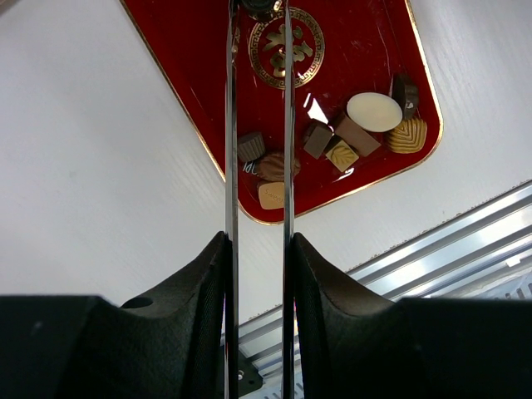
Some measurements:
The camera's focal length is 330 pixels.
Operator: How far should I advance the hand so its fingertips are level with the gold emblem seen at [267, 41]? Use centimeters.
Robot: 15.7 centimeters.
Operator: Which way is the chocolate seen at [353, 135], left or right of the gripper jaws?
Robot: Right.
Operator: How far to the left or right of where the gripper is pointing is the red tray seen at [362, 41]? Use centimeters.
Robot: Right by 7.4 centimeters.
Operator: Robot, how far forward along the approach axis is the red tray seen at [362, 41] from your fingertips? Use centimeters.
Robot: 15.5 centimeters.
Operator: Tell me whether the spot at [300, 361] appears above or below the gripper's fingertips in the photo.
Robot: Below.
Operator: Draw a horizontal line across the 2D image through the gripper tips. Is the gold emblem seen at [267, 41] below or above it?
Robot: Above.
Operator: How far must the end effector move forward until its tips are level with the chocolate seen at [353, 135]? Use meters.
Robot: 0.110 meters.
